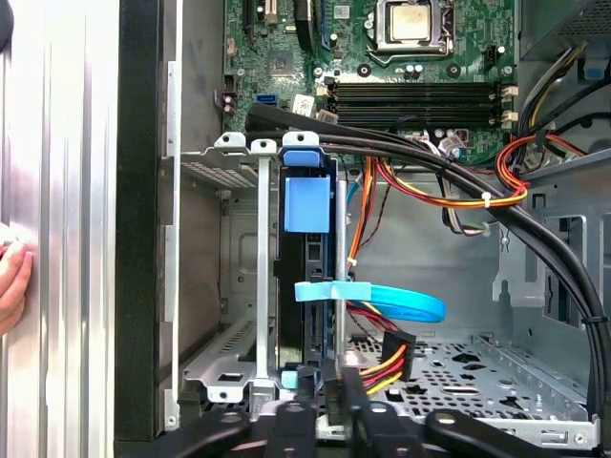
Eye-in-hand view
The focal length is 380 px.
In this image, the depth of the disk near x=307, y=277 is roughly 18.4 centimeters.
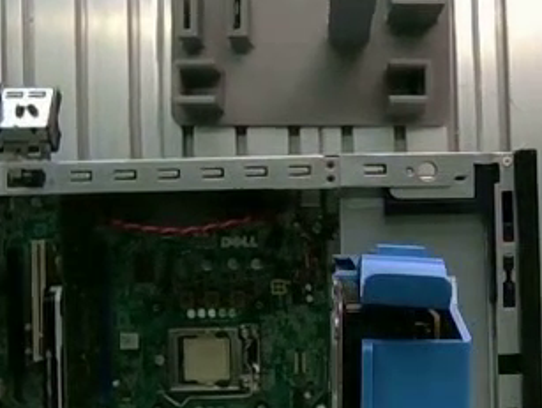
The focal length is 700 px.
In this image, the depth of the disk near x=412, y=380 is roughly 12.5 centimeters.
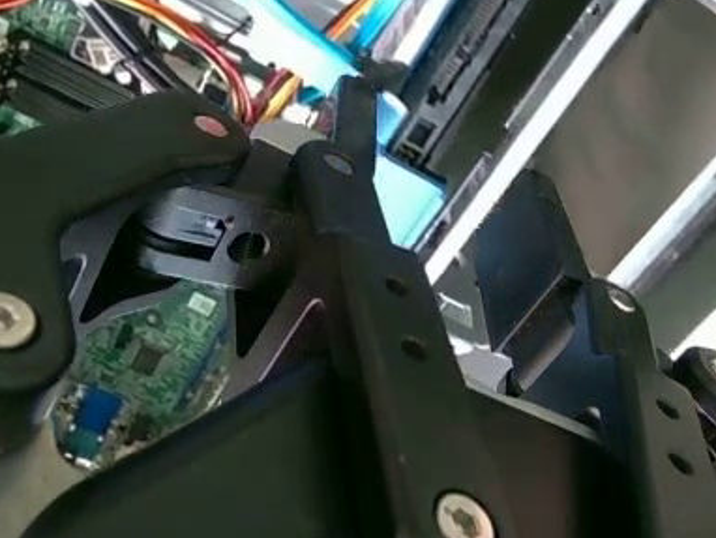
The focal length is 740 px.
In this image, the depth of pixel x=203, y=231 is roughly 10.8 centimeters.
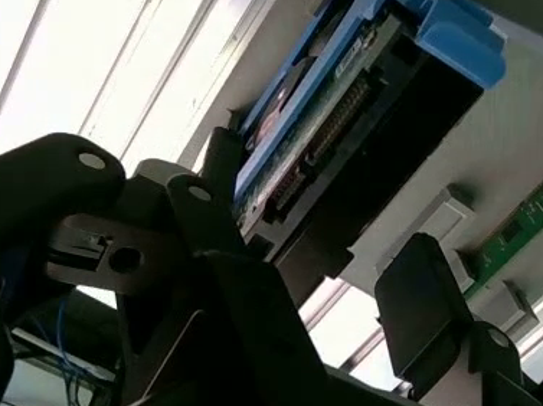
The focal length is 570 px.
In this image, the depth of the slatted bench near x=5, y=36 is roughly 26.8 centimeters.
